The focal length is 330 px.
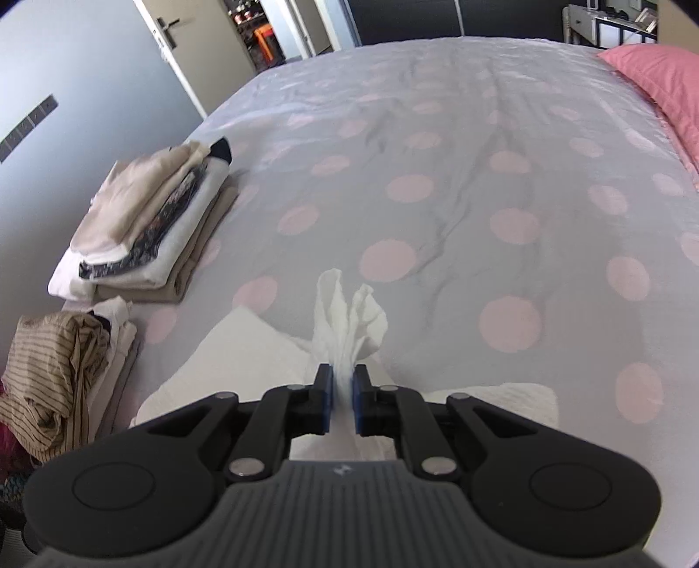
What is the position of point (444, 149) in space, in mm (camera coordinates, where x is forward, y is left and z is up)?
(525, -176, 256)

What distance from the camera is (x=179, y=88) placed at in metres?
1.59

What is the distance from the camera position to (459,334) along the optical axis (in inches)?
13.18

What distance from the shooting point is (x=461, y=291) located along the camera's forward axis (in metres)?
0.36

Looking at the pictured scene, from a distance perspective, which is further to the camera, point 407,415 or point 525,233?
point 525,233

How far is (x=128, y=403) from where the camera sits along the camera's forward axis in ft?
1.33

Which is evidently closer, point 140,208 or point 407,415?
point 407,415

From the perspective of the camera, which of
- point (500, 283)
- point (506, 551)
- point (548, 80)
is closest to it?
point (506, 551)

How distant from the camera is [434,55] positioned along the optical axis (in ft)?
2.81

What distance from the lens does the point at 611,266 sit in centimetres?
31.4

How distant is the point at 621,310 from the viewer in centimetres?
28.1

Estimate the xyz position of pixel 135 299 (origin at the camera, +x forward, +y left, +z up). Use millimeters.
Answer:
(517, 392, -14)

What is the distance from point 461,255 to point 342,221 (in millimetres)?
186

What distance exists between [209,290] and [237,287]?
58 millimetres

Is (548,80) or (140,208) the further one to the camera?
(548,80)

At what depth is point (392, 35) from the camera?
1.71 meters

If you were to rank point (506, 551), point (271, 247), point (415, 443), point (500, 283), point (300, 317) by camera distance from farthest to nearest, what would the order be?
1. point (271, 247)
2. point (300, 317)
3. point (500, 283)
4. point (415, 443)
5. point (506, 551)

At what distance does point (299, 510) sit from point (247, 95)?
1400 millimetres

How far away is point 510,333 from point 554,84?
0.75 m

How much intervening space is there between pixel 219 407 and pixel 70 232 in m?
1.81

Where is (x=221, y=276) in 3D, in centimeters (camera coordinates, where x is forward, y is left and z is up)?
(49.2, 19.7, 2.6)

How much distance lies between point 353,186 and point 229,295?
0.870ft

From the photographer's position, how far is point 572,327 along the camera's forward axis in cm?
29.5
